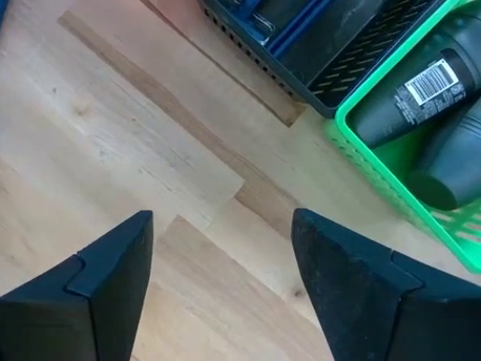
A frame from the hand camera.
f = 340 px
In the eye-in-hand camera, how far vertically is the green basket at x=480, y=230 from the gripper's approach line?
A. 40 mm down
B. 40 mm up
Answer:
A
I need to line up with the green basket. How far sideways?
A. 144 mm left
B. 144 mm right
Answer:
B
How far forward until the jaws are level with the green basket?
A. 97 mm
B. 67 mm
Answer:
B
